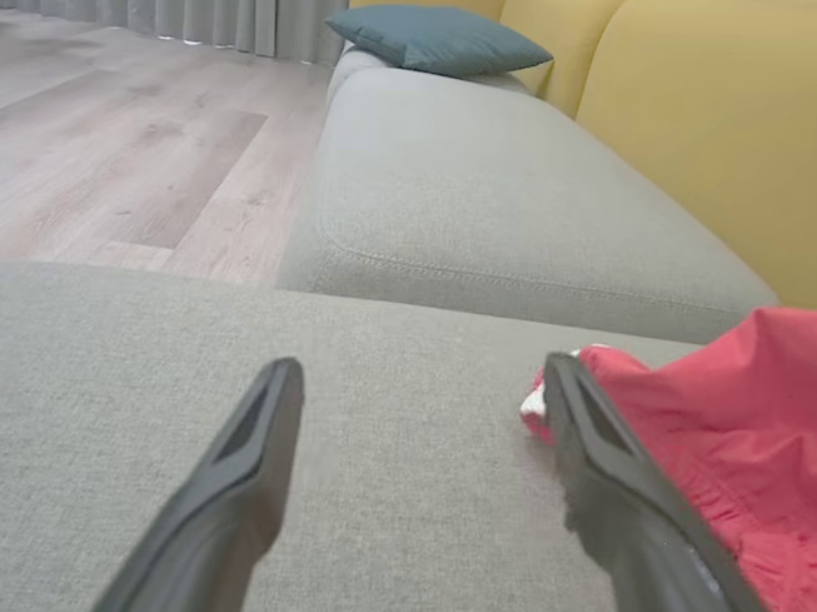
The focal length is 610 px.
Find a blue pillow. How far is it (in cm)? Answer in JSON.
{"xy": [438, 40], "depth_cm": 155.9}
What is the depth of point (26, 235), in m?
1.151
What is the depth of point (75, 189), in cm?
137.6
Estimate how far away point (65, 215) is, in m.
1.257
